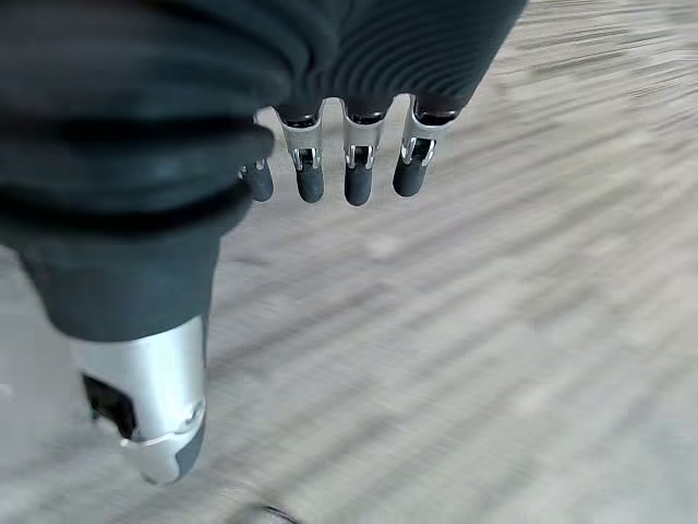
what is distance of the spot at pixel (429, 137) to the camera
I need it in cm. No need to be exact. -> 13 cm
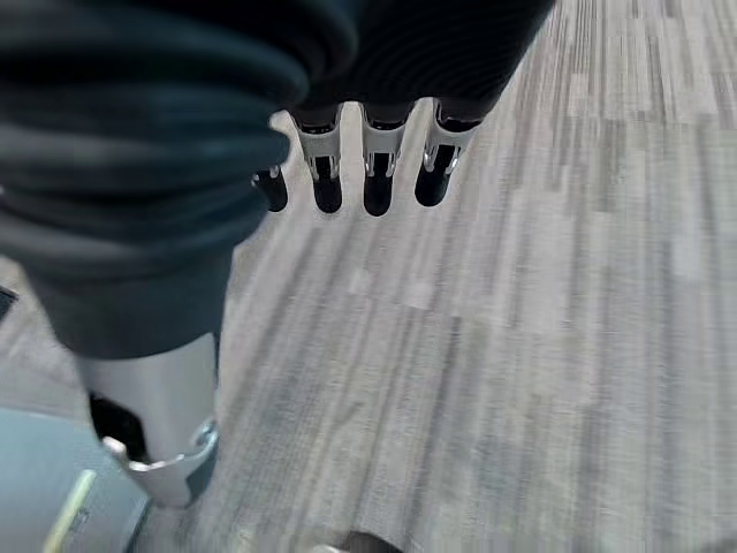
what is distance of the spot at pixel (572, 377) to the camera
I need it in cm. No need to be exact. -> 47 cm
